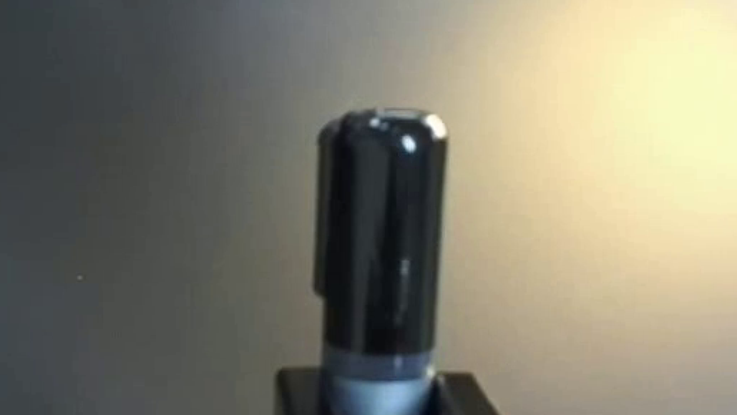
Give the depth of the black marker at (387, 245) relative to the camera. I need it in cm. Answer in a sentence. I'd estimate 15.8 cm.
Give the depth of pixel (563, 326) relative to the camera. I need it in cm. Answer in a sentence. I'd estimate 45.4 cm.
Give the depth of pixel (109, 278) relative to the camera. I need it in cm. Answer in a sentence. I'd estimate 36.8 cm.
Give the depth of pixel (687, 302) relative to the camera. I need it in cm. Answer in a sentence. I'd estimate 49.6 cm.
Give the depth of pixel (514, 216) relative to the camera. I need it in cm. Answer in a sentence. I'd estimate 47.8 cm.
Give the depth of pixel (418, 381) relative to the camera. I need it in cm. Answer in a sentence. I'd estimate 16.3 cm.
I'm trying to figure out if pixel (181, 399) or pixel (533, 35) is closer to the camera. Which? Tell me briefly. Pixel (181, 399).
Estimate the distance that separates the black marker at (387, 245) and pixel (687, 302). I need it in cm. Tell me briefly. Roughly 36.7 cm.
